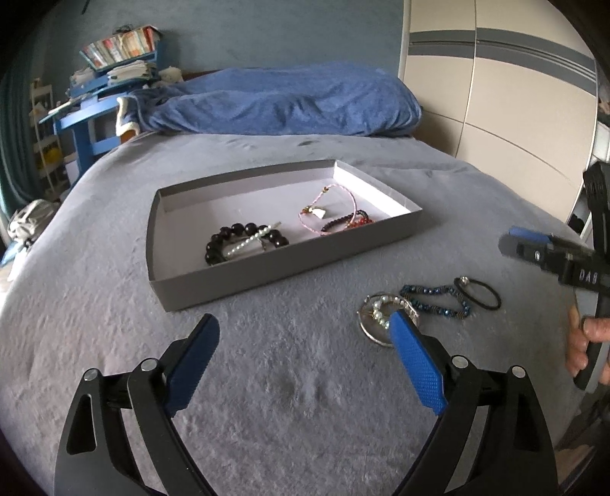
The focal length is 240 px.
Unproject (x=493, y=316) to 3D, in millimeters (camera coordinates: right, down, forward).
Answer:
(184, 63, 169)

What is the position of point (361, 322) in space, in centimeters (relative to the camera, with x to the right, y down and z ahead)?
(4.2, 5.3, 16.8)

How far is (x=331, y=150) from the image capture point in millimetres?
587

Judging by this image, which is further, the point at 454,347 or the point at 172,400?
the point at 454,347

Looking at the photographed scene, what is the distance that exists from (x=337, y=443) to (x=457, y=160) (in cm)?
95.9

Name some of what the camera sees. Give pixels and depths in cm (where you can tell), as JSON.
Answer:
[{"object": "grey bedspread", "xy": [114, 305], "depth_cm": 15.6}, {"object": "dark blue beaded bracelet", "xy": [439, 301]}, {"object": "pearl strand", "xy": [248, 240]}, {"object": "black band", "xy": [478, 292]}, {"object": "black bead bracelet", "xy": [228, 238]}, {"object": "grey tray", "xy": [281, 263], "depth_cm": 18.7}]

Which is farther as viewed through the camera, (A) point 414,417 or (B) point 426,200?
(B) point 426,200

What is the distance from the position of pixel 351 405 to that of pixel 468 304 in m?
0.148

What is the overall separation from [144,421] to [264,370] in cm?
10.3

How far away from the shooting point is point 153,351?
13.3cm

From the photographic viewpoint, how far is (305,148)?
579 millimetres

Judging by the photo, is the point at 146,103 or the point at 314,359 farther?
the point at 146,103

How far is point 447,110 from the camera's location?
1204mm

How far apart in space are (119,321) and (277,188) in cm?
28.1

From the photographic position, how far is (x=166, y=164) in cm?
46.4

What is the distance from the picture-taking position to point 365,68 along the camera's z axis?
0.934 metres

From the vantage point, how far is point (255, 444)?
9.5 centimetres

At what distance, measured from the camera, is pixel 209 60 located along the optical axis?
1127 mm
